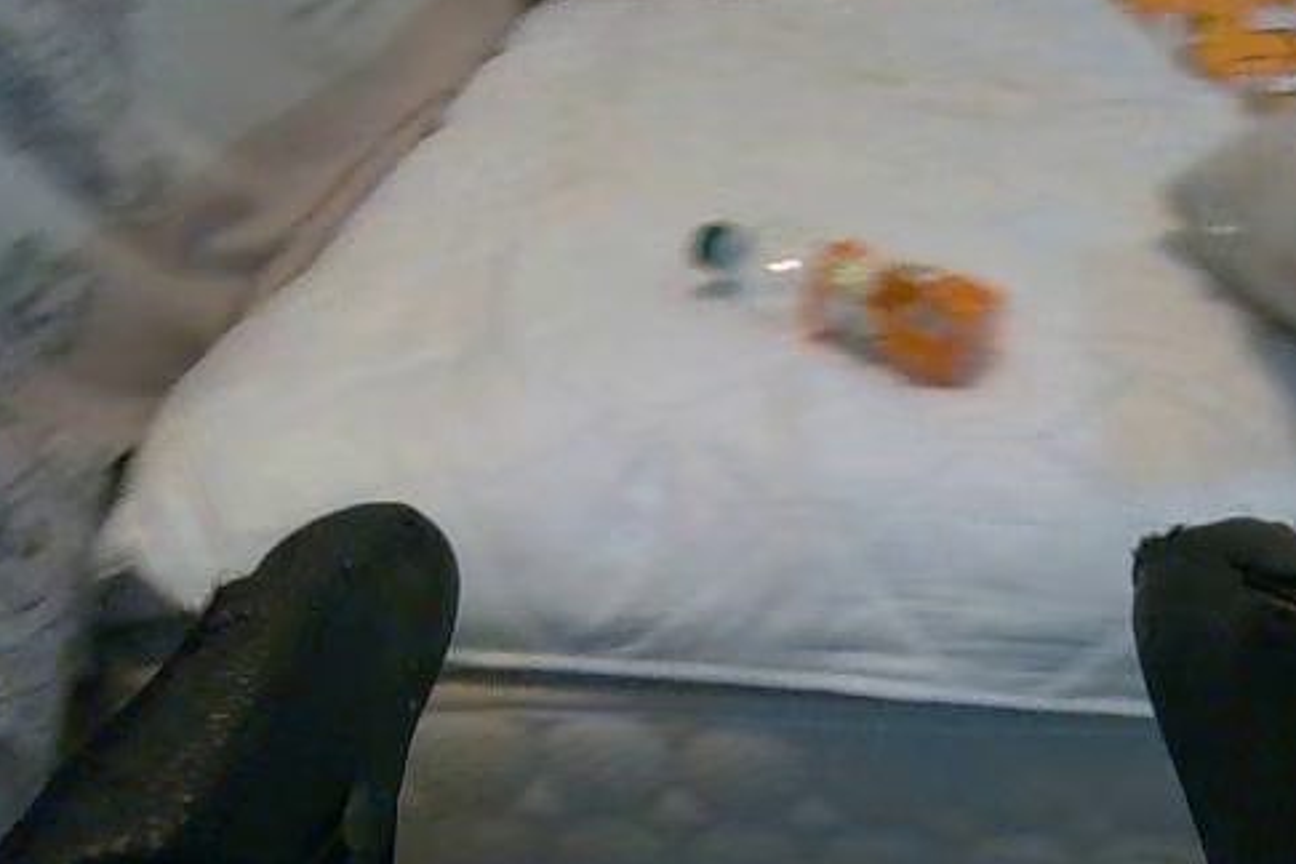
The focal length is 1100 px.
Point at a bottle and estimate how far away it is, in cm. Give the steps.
Pixel: (924, 321)
Opposite edges: (826, 340), (859, 242)
Size in pixels = sqrt((859 - 826)**2 + (340 - 242)**2) = 103 px
True size ~ 5.5 cm
Depth = focal length * true size / size in pixels = 1100 * 5.5 / 103 = 58.7 cm
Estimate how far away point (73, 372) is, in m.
0.559
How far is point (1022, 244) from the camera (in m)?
0.690
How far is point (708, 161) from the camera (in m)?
0.832
